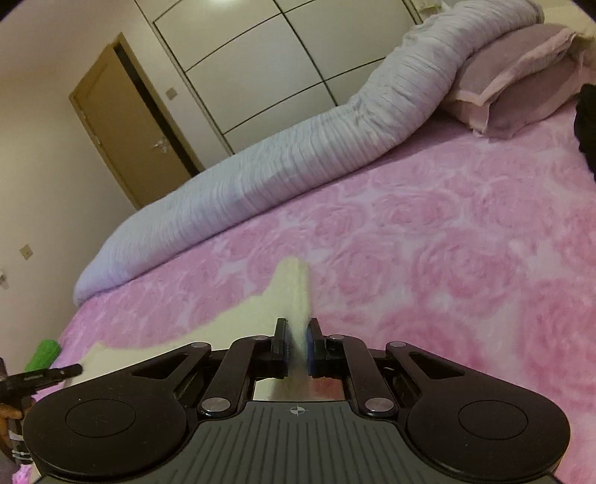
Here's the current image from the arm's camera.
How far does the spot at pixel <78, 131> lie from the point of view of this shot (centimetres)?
165.3 cm

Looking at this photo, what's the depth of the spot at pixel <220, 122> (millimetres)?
1794 mm

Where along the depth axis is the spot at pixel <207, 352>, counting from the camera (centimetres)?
8.7 cm

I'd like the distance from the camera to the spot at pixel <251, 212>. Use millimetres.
648 mm

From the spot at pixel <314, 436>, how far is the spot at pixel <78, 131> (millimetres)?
2695 mm

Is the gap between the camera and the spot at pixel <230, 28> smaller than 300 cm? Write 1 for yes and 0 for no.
1

